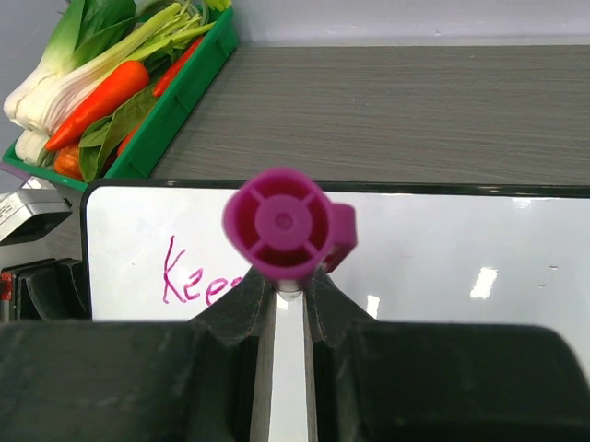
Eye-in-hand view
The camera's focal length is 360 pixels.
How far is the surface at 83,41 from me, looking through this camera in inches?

19.4 inches

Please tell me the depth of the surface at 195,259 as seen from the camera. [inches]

9.5 inches

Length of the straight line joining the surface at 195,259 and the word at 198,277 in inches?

0.5 inches

